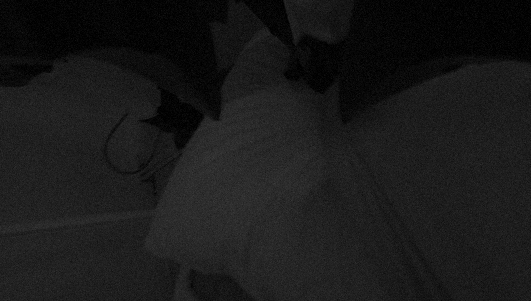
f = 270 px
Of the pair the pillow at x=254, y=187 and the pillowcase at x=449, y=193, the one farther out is the pillow.
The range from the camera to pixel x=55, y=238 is 23 inches.
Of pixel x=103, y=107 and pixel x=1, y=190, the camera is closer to pixel x=1, y=190.
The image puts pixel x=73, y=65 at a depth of 15 inches.
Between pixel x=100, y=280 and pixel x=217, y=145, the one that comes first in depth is pixel x=217, y=145.
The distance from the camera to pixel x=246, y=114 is 12 inches.
